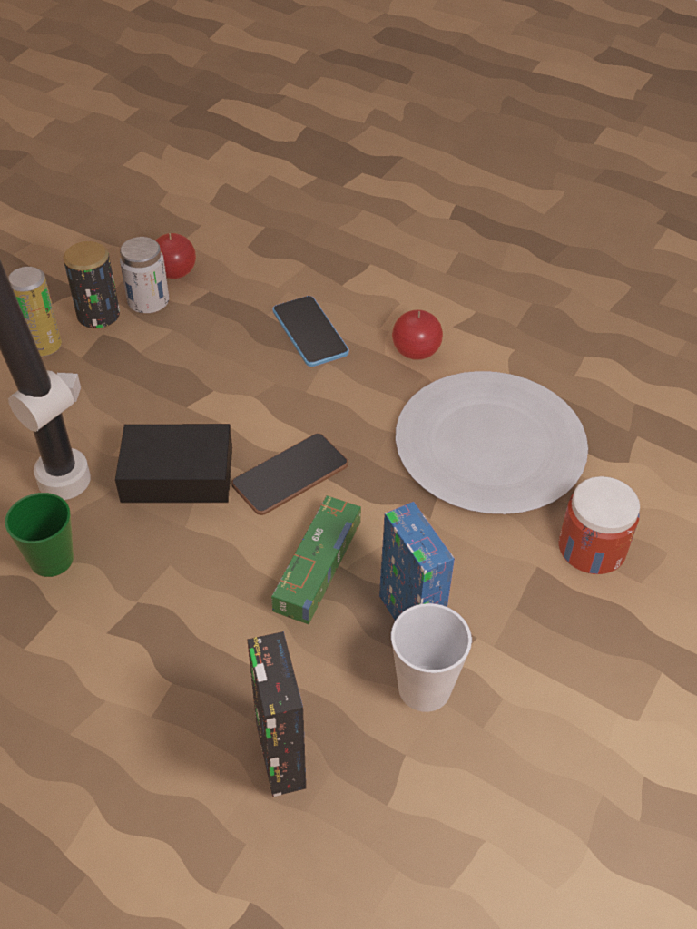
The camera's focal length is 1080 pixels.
The straight-line distance between the cup at column 428, row 649 and the surface at column 378, row 34 is 1.5 m.
From the viewpoint of this photo, the cup at column 428, row 649 is 1.3 m away.
In camera coordinates, the jar at column 143, row 275 has a depth of 1.6 m.
